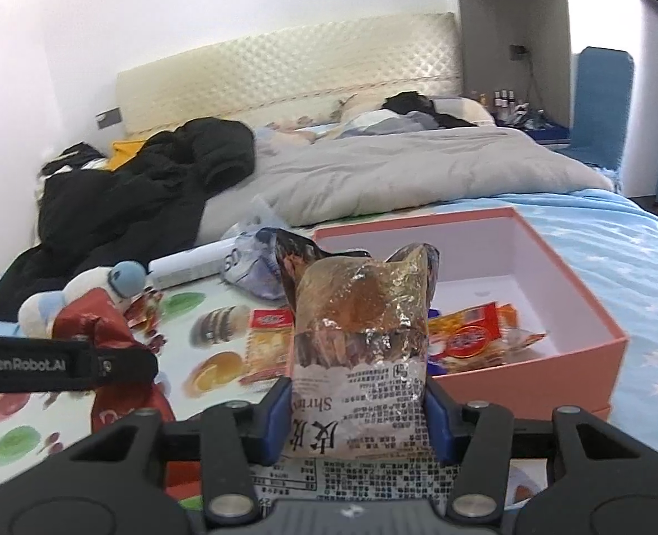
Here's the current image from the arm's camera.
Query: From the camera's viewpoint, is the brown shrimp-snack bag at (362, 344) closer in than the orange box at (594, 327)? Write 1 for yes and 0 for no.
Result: 1
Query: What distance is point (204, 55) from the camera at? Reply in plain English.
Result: I'd say 72.8 inches.
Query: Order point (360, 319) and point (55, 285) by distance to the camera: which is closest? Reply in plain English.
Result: Point (360, 319) is closest.
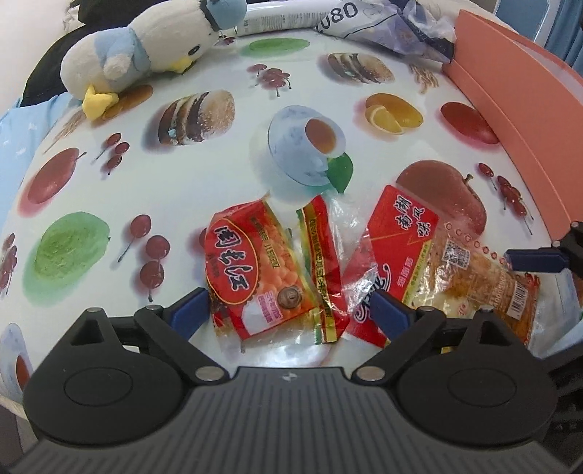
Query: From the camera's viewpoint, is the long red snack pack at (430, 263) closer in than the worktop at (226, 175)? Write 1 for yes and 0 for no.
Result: 1
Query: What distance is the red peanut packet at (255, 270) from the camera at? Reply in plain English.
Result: I'd say 5.7 inches.
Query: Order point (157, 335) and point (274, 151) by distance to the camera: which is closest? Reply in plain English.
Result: Point (157, 335) is closest.
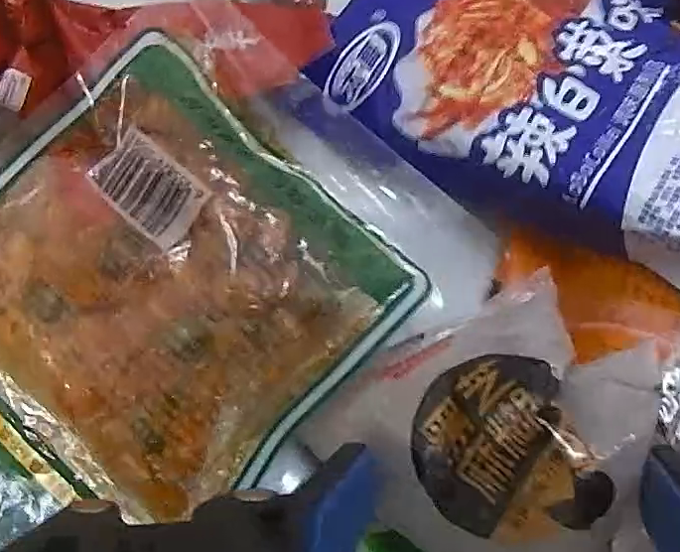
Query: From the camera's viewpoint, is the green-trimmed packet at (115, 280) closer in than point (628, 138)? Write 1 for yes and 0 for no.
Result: 1
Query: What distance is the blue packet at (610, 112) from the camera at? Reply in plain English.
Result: I'd say 7.7 inches.
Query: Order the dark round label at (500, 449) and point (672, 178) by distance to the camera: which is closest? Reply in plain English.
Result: The dark round label at (500, 449) is closest.
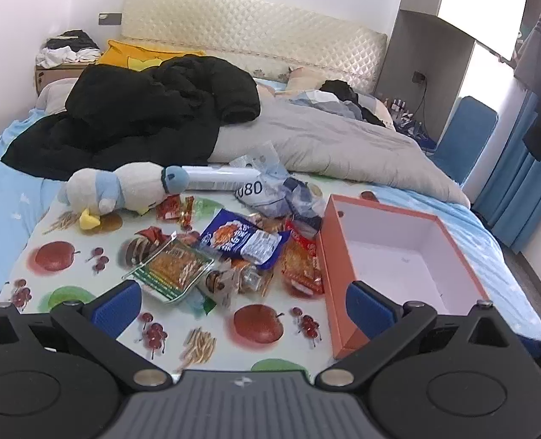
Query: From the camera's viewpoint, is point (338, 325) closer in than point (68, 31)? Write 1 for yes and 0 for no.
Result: 1
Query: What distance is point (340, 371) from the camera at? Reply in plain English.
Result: I'd say 2.5 inches.
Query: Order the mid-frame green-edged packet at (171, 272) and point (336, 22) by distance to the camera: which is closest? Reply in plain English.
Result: The mid-frame green-edged packet at (171, 272) is closest.
